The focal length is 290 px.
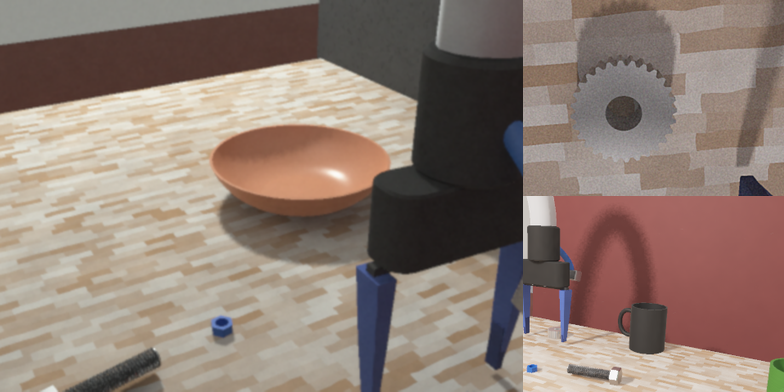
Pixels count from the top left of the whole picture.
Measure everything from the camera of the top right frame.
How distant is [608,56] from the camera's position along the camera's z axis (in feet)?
0.41

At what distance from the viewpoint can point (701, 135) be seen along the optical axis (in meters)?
0.14

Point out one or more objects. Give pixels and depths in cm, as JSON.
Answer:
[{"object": "gear", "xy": [632, 126], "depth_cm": 11.9}]

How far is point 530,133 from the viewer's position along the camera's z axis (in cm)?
13.1

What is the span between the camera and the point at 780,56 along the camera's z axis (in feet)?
0.44

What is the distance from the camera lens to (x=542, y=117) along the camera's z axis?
129mm

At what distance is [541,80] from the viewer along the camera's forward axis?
0.12 m
